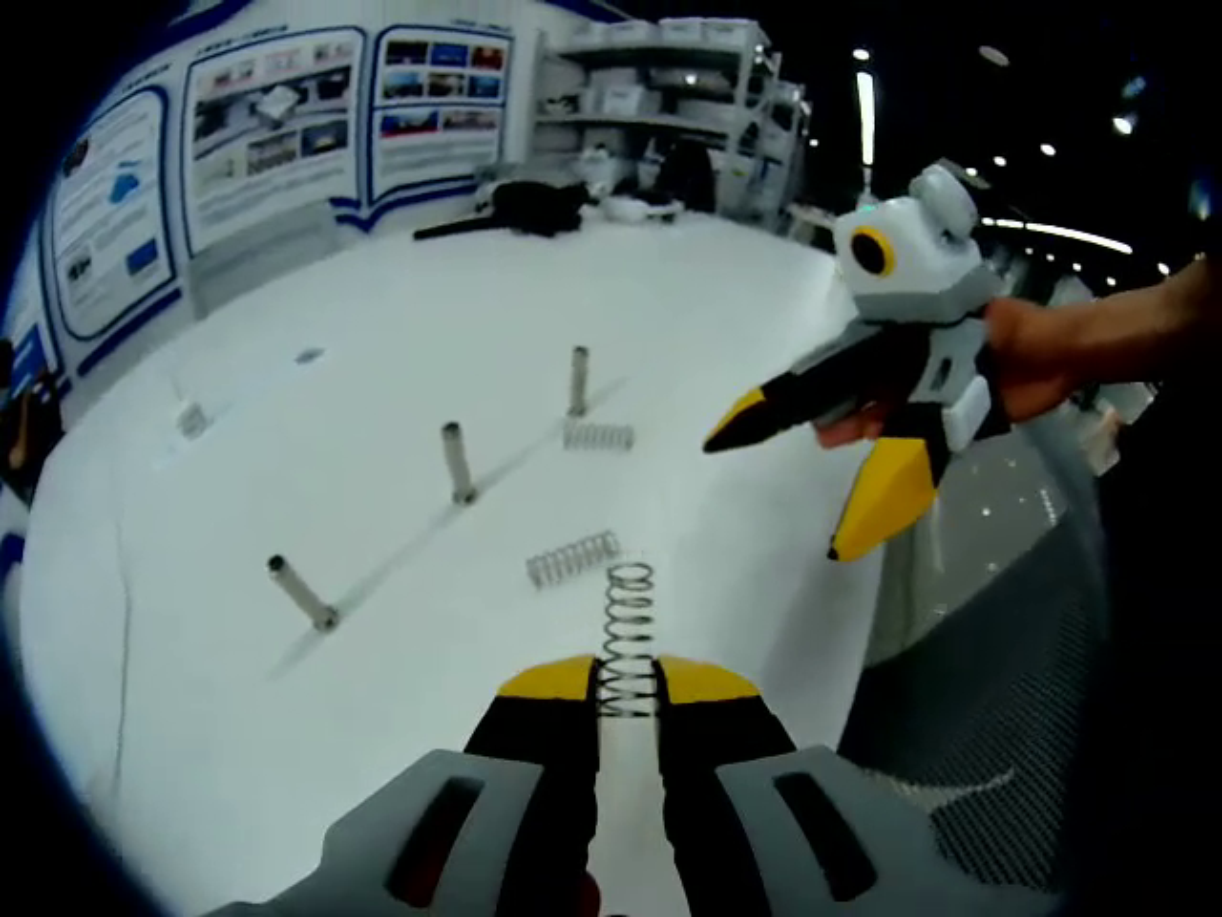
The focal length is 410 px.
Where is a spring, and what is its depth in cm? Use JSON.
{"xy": [592, 553], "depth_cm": 23.1}
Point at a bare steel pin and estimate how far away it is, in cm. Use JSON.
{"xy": [281, 572], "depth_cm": 13.2}
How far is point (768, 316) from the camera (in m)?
0.567
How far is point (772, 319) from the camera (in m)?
0.555
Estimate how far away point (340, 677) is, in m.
0.153
